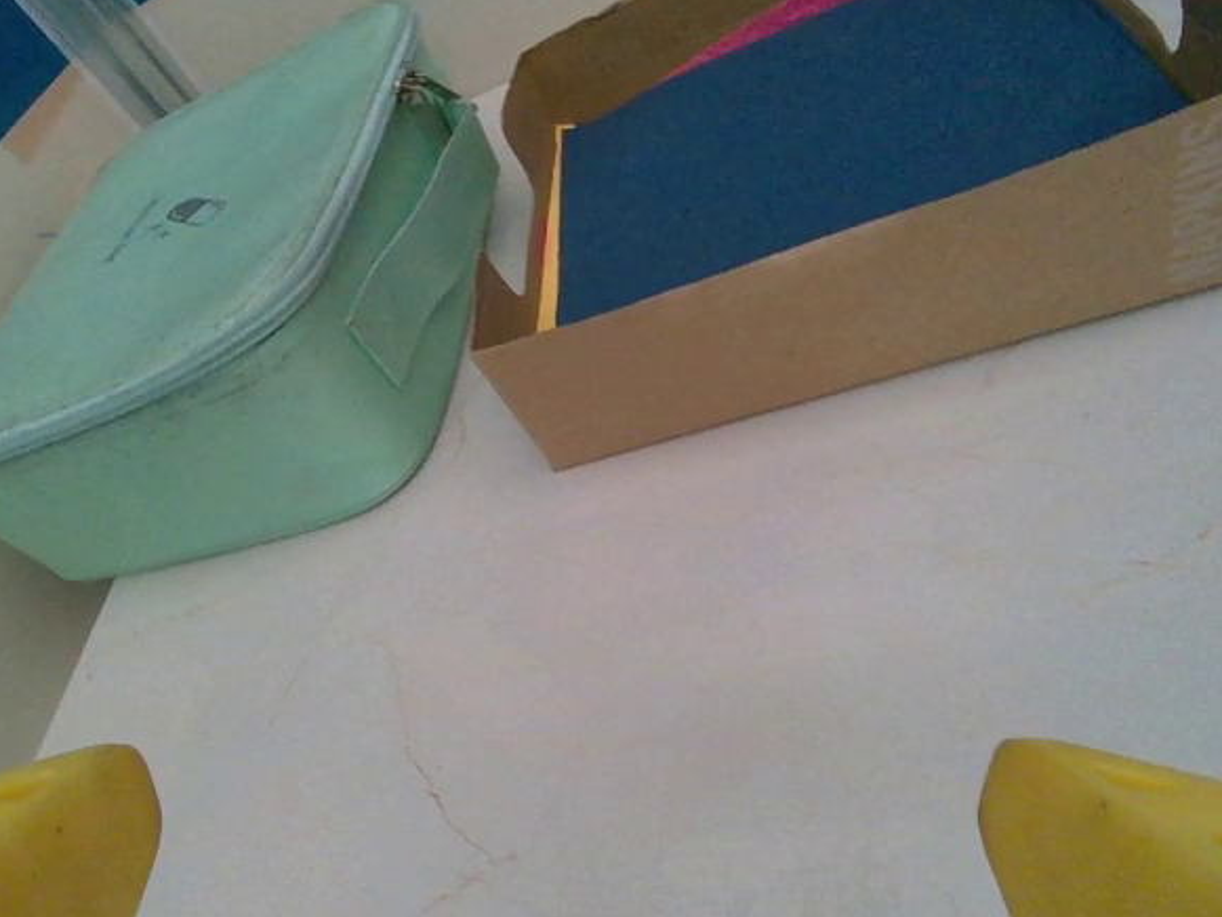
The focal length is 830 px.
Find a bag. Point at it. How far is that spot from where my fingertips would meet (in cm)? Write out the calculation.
Where the fingertips would meet: pixel (566, 786), depth ≈ 9.4 cm
Bag: pixel (217, 373), depth ≈ 26.9 cm
Ahead = object depth - fingertip depth = 26.9 - 9.4 = 17.5 cm
Right of the fingertips ≈ -11.1 cm
Down from the fingertips ≈ -6.9 cm
Distance = √(ahead² + right² + down²) = √(17.5² + (-11.1)² + (-6.9)²) = 21.8 cm
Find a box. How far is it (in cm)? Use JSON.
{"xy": [1109, 228], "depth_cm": 19.8}
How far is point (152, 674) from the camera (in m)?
0.321
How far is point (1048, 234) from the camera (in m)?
0.200
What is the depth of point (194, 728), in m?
0.292
